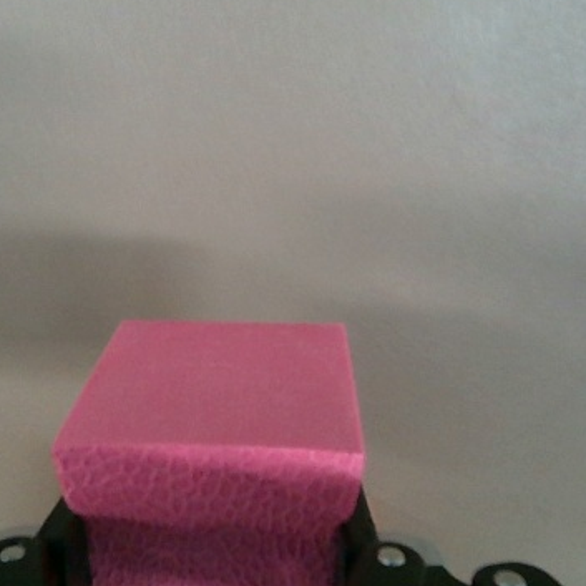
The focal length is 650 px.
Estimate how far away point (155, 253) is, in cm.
28.5
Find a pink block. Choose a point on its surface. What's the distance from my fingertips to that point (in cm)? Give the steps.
Where the fingertips would meet: pixel (218, 517), depth ≈ 16.4 cm
Pink block: pixel (208, 450), depth ≈ 11.9 cm
Forward = object depth − fingertip depth = 11.9 − 16.4 = -4.5 cm
Right of the fingertips ≈ 0.1 cm
Down from the fingertips ≈ -3.0 cm
Distance = √(forward² + right² + down²) = √((-4.5)² + 0.1² + (-3.0)²) = 5.4 cm
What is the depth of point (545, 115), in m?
0.271
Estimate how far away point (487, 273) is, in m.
0.294
